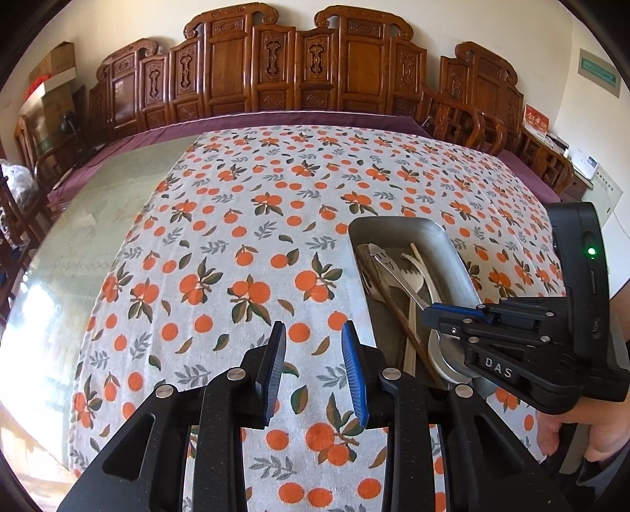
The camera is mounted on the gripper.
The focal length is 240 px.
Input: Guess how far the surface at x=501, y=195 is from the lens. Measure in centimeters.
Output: roughly 44.1 cm
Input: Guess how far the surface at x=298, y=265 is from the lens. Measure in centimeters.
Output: roughly 28.3 cm
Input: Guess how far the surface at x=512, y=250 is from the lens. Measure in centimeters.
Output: roughly 32.4 cm
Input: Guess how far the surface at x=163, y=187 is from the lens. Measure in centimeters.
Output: roughly 38.8 cm
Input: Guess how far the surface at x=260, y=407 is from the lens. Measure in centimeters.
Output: roughly 7.0 cm
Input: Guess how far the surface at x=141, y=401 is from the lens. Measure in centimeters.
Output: roughly 16.8 cm
